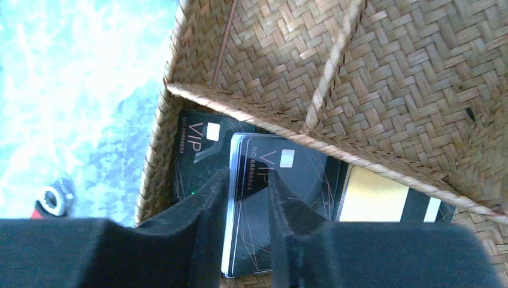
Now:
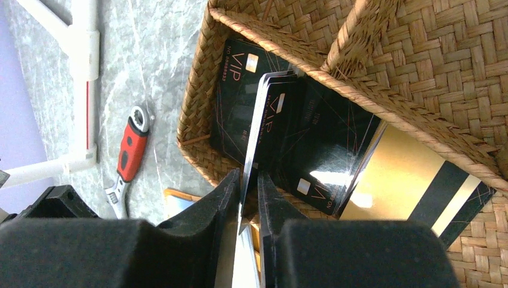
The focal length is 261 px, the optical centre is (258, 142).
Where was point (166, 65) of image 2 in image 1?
[87, 137]
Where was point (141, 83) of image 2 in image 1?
[53, 158]
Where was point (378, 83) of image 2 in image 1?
[336, 133]
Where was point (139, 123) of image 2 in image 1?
[52, 206]
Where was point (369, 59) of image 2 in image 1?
[323, 113]
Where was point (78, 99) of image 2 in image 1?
out of view
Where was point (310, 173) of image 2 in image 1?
hidden
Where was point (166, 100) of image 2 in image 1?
[88, 175]
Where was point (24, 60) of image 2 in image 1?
out of view
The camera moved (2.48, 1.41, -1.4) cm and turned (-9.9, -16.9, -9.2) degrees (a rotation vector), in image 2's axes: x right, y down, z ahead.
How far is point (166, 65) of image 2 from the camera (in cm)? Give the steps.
Match in image 1: (87, 137)
Lens distortion: small
Without the rotation = (87, 137) rotated by (9.9, 16.9, 9.2) degrees = (185, 76)
Parallax in x = 185 - 166 = 19 px
Pixels from centre = 185 - 258 = -73 px
Depth = (focal length · move right - pixels from centre · move ahead) / parallax = (261 · 2.48 - (-73) · (-1.4)) / 19 = (647.28 - 102.2) / 19 = 545.08 / 19 = 28.7 cm
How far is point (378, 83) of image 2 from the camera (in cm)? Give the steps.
Match in image 1: (336, 133)
Lens distortion: small
Without the rotation = (336, 133) rotated by (9.9, 16.9, 9.2) degrees = (438, 104)
Parallax in x = 438 - 378 = 60 px
Pixels from centre = 438 - 258 = 180 px
Depth = (focal length · move right - pixels from centre · move ahead) / parallax = (261 · 2.48 - 180 · (-1.4)) / 60 = (647.28 - (-252)) / 60 = 899.28 / 60 = 15.0 cm
